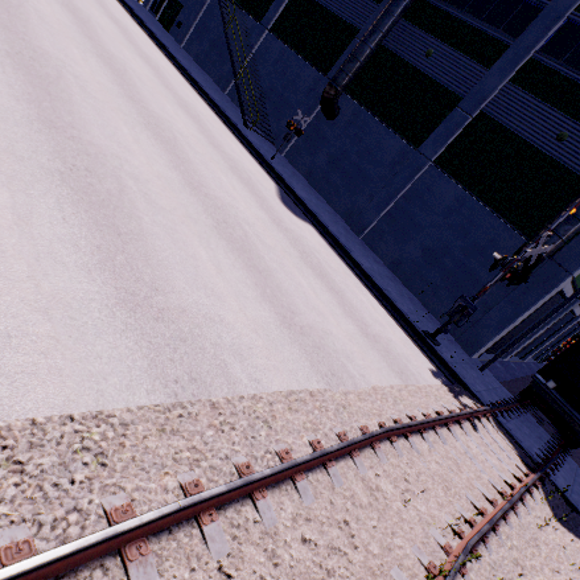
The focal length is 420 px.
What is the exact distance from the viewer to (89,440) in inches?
150

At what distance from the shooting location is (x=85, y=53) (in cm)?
1428

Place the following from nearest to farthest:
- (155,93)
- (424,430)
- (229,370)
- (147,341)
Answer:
(147,341), (229,370), (424,430), (155,93)

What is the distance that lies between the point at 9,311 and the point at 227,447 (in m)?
2.83

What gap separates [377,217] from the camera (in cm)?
2179

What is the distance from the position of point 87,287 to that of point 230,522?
3463 mm

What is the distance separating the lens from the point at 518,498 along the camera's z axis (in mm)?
9732

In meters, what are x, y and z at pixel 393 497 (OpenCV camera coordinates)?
(1.58, 3.22, 6.53)

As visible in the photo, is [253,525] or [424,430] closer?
[253,525]

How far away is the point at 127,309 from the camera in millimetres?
5771

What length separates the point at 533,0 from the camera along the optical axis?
62.8 ft

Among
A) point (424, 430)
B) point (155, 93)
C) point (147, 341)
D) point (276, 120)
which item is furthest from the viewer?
point (276, 120)

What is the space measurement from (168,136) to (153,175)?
3989 millimetres

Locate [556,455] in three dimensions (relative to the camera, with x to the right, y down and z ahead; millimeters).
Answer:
(8935, 5561, 14367)

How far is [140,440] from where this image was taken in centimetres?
419

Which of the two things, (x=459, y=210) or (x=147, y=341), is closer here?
(x=147, y=341)

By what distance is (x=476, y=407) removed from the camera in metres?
13.2

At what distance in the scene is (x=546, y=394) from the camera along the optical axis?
51.6 feet

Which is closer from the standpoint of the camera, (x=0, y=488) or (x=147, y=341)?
(x=0, y=488)

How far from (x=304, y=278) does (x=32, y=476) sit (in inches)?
368

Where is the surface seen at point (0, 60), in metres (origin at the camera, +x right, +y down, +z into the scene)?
(-6.35, -5.03, 9.17)

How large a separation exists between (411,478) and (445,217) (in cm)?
1513

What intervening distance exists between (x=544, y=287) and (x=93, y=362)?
17.5 meters
